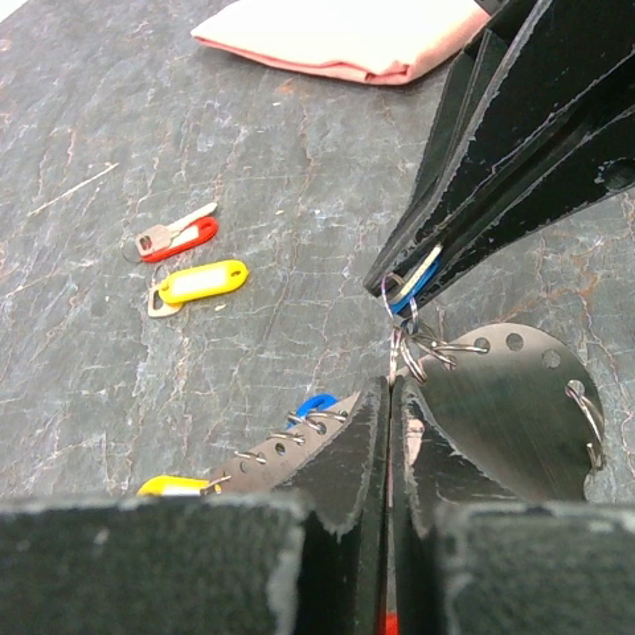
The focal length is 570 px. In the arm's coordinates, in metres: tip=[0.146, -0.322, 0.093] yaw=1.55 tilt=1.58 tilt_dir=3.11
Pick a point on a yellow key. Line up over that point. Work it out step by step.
Yellow key: pixel (207, 281)
Going straight down, the gripper lands at: (444, 511)
Error right in the picture ≈ -0.119 m
Error up in the picture ≈ 0.131 m
Picture right, in the arm's axes = (cos(yaw), sin(yaw)) = (cos(1.55), sin(1.55)) = (0.021, 1.000)
Picture up, in the arm's axes = (-sin(yaw), cos(yaw)) = (-1.000, 0.021)
Move = error right * picture right + error up * picture up = -0.119 * (0.021, 1.000) + 0.131 * (-1.000, 0.021) = (-0.133, -0.116) m
New position = tip + move = (0.146, -0.322) + (-0.133, -0.116) = (0.013, -0.438) m
Distance to move = sqrt((-0.133)^2 + (-0.116)^2) = 0.176 m
Lined up before moving (within 0.02 m)? 0.176 >= 0.02, so no
